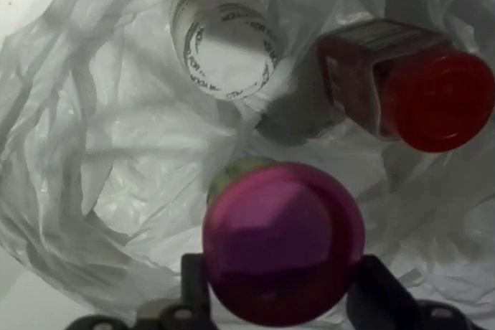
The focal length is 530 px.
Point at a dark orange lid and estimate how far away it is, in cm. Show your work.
Location: (439, 92)
Endpoints: (389, 74), (486, 123)
Size in pixels = √((486 - 389)² + (123 - 74)²) = 109 px
Real size ≈ 4.6 cm
Distance = focal length × real size / size in pixels = 530 × 4.6 / 109 = 22.4 cm
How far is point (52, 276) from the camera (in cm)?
28.1
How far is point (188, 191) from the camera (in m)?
0.34
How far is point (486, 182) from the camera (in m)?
0.30
